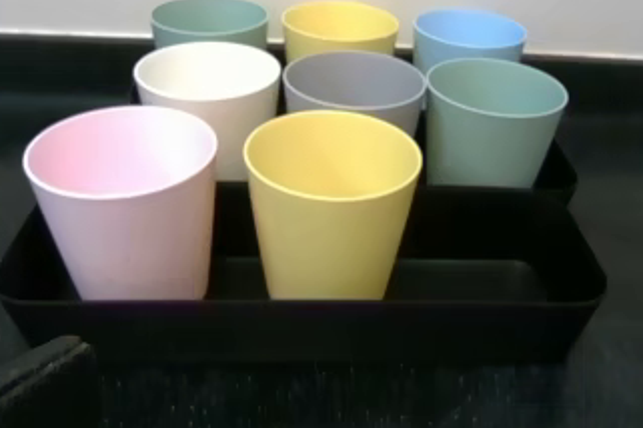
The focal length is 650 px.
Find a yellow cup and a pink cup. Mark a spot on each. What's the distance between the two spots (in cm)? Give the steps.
Yellow cup: at (335, 161), depth ≈ 30.6 cm
Pink cup: at (117, 167), depth ≈ 28.8 cm
Offset in the image plane ≈ 9.6 cm
Depth offset = 30.6 - 28.8 = 1.8 cm
Distance = √(offset in the image plane² + depth offset²) = √(9.6² + 1.8²) = 9.8 cm
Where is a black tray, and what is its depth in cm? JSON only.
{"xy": [539, 279], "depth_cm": 34.5}
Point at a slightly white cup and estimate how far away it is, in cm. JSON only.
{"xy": [207, 79], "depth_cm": 36.2}
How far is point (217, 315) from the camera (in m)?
0.259
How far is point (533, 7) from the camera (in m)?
0.480
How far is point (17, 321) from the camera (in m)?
0.254
